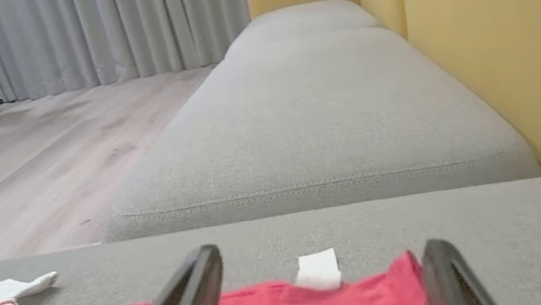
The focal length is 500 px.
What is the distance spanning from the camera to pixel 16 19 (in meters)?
3.710

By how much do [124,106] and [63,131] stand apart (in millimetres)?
399

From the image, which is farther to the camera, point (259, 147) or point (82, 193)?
point (82, 193)

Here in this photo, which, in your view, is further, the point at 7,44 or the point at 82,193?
the point at 7,44

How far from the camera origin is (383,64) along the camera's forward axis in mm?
976

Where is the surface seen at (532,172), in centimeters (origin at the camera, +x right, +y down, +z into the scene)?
(31.2, 2.2, 57.0)

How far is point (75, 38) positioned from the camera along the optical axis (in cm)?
372.5

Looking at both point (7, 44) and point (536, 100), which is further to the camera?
point (7, 44)

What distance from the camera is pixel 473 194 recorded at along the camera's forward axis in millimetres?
403

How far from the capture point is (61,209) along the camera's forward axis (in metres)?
1.629

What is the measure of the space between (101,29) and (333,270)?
3707 mm

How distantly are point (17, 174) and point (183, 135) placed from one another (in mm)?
1582

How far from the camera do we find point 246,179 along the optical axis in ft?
1.991

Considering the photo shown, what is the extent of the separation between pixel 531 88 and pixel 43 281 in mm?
587

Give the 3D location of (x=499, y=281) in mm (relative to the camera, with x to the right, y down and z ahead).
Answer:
(132, 74, 271)

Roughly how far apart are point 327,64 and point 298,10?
141.5cm

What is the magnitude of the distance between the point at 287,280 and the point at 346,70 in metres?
0.701

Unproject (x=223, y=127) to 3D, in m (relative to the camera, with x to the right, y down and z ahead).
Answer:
(-0.067, -0.034, 0.748)

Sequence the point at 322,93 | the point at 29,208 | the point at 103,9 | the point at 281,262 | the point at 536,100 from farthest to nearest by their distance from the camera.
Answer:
the point at 103,9 > the point at 29,208 > the point at 322,93 > the point at 536,100 > the point at 281,262

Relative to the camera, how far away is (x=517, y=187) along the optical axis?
400mm

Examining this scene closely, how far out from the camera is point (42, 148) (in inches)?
94.02

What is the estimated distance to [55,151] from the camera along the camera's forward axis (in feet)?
7.571

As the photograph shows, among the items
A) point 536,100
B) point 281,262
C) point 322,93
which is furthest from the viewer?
point 322,93
